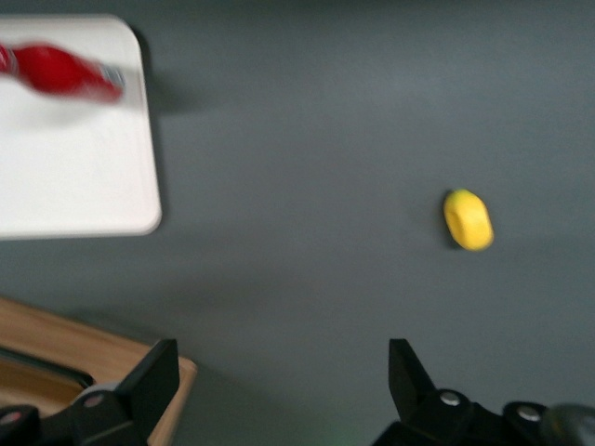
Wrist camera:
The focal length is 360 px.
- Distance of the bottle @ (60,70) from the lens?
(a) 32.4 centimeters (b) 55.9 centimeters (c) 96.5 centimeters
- (a)
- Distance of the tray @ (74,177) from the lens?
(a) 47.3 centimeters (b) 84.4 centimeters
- (a)
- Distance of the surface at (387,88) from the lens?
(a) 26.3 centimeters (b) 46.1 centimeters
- (b)
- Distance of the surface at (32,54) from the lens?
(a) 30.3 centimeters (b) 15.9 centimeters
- (a)
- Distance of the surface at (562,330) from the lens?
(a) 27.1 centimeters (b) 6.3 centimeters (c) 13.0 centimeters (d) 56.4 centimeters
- (d)
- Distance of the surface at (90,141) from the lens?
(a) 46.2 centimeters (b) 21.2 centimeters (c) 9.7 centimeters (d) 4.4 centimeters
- (a)
